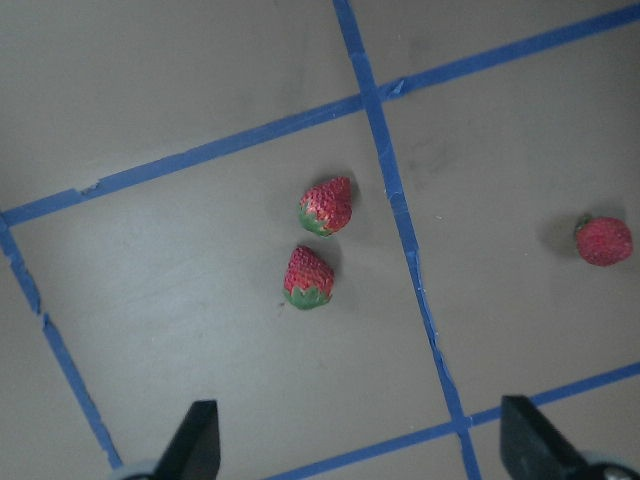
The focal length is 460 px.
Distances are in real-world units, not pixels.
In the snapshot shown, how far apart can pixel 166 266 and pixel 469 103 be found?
217 millimetres

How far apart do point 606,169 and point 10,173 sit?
14.75 inches

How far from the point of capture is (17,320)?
0.997ft

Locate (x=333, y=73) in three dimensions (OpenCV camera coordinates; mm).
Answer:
(7, -101, 278)

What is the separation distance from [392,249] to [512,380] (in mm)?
133

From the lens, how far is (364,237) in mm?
303

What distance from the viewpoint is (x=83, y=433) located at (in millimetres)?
325

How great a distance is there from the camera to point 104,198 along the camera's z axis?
0.289 m

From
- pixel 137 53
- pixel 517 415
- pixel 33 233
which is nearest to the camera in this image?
pixel 517 415

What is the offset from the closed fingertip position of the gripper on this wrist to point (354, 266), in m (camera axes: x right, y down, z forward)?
(0.010, -0.041, 0.147)

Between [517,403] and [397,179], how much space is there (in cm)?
18.1

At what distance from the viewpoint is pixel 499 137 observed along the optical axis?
291 millimetres

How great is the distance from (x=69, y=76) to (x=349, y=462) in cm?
31.8

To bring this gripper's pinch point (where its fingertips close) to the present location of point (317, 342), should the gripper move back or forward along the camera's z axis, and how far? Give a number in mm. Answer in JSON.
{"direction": "forward", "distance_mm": 159}

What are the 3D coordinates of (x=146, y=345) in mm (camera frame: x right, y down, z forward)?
(-118, 70, 313)

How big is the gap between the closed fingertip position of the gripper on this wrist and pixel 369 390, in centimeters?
17.7

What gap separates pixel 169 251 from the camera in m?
0.299

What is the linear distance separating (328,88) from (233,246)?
0.378ft

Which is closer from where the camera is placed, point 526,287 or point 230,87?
point 230,87

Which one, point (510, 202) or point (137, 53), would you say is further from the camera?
point (510, 202)

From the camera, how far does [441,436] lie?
0.341 meters

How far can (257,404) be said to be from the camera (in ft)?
1.075

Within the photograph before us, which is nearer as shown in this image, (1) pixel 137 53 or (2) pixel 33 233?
(1) pixel 137 53

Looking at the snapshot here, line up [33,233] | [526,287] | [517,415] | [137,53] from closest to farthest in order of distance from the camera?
[517,415] < [137,53] < [33,233] < [526,287]

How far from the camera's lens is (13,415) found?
32.0cm

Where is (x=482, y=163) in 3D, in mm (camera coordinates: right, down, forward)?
(102, -50, 295)

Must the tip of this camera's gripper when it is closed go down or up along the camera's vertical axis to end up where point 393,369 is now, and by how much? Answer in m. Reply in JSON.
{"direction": "down", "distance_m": 0.032}
